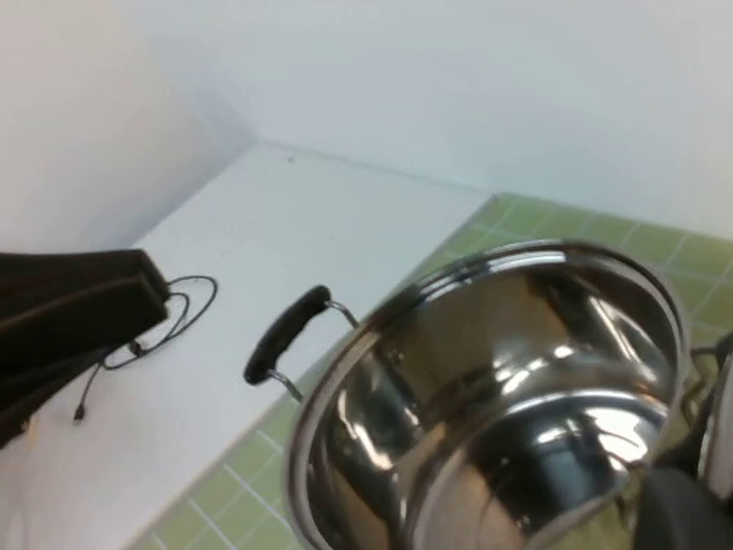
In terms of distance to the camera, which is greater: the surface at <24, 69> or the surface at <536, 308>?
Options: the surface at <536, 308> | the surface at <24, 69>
the surface at <24, 69>
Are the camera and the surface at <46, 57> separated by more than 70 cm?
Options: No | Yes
Yes
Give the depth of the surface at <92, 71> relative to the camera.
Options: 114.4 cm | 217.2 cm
114.4 cm
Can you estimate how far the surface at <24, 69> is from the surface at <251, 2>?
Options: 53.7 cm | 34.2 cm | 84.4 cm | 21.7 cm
34.2 cm
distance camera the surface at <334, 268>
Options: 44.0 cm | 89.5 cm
89.5 cm
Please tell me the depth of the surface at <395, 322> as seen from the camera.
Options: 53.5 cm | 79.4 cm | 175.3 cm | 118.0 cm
53.5 cm
